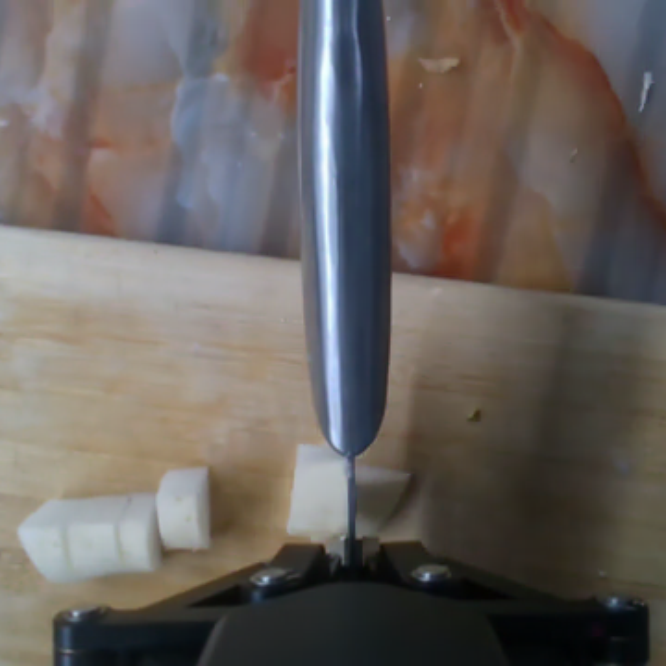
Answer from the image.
1. If you kept only the pixel columns with index above width / 2, would the white radish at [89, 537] still be visible?
A) yes B) no
B)
2. To make the centring error on the white radish worse, should the camera be rotated left or right?
A) right B) left
A)
